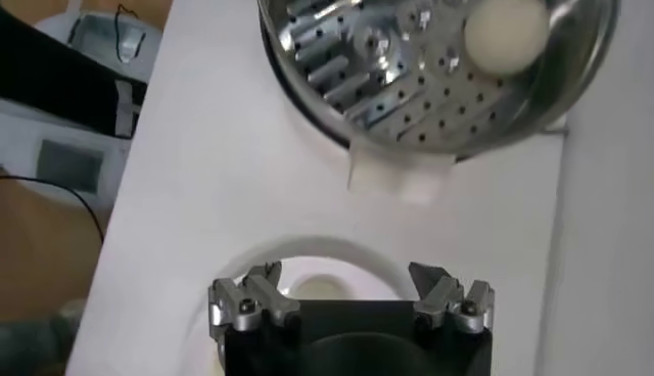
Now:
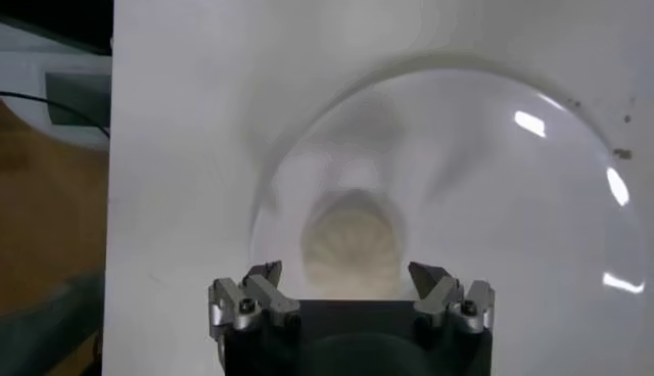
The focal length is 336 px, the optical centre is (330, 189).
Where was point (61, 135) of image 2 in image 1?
[42, 191]
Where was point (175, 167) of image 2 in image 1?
[141, 286]
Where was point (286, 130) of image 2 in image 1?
[222, 271]
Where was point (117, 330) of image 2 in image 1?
out of view
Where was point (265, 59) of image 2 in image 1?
[216, 223]
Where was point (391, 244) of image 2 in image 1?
hidden
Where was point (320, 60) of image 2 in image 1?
[252, 229]
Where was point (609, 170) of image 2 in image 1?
hidden
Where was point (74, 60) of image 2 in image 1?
[72, 134]
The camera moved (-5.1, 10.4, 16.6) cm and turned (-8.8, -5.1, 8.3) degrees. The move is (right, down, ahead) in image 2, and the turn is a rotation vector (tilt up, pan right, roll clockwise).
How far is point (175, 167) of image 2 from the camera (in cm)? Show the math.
Same point in image 1: (141, 286)
Lens distortion: small
Without the rotation = (141, 286) rotated by (8.8, 5.1, -8.3) degrees = (195, 251)
Shift in y = 251 − 167 = 84 px
Pixels from centre = 251 − 189 = 62 px
Depth = (focal length × move down − pixels from centre × move ahead) ÷ shift = (336 × 10.4 − 62 × 16.6) ÷ 84 = (3494.4 − 1029.2) ÷ 84 = 2465.2 ÷ 84 = 29.3 cm
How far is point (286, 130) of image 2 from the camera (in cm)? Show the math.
Same point in image 1: (222, 271)
Lens distortion: small
Without the rotation = (222, 271) rotated by (8.8, 5.1, -8.3) degrees = (265, 229)
Shift in y = 229 − 130 = 99 px
Pixels from centre = 229 − 189 = 40 px
Depth = (focal length × move down − pixels from centre × move ahead) ÷ shift = (336 × 10.4 − 40 × 16.6) ÷ 99 = (3494.4 − 664) ÷ 99 = 2830.4 ÷ 99 = 28.6 cm
